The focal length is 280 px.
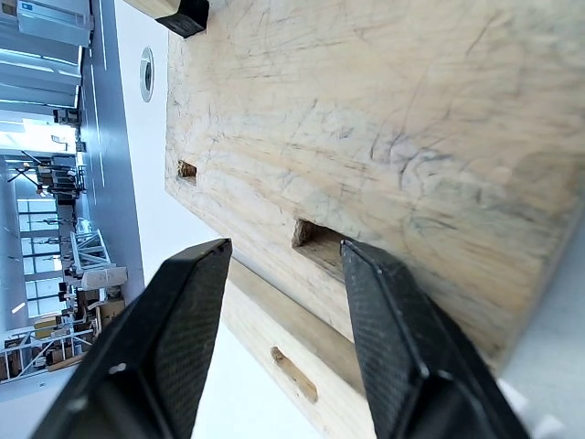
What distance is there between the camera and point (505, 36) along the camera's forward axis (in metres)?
0.07

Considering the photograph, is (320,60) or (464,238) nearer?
(464,238)

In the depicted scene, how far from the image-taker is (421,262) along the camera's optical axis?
0.08m

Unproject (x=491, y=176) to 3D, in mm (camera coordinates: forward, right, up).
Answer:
(68, 49, 14)

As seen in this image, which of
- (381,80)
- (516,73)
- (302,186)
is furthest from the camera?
(302,186)

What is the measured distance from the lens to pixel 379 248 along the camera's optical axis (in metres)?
0.09

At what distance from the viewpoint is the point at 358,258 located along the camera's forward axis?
8.1 centimetres

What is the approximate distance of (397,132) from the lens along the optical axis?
3.30 inches

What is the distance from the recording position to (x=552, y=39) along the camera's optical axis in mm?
60

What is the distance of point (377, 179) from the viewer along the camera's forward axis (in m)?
0.09

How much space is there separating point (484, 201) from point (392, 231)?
0.03 meters

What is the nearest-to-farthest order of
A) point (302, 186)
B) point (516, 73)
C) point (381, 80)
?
point (516, 73), point (381, 80), point (302, 186)

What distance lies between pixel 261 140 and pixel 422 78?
2.99 inches

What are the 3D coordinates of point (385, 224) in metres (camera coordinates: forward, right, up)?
(0.089, 0.030, 0.003)

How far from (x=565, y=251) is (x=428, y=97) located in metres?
0.05

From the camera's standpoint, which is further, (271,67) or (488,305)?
(271,67)

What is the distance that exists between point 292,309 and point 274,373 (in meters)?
0.03

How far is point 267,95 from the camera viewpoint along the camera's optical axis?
0.13 meters

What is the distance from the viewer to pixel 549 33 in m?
0.06

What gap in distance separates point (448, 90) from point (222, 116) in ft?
0.41

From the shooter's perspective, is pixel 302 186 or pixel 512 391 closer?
pixel 512 391

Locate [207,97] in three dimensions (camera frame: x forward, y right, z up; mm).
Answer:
(175, -53, 86)

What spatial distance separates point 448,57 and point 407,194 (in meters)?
0.04
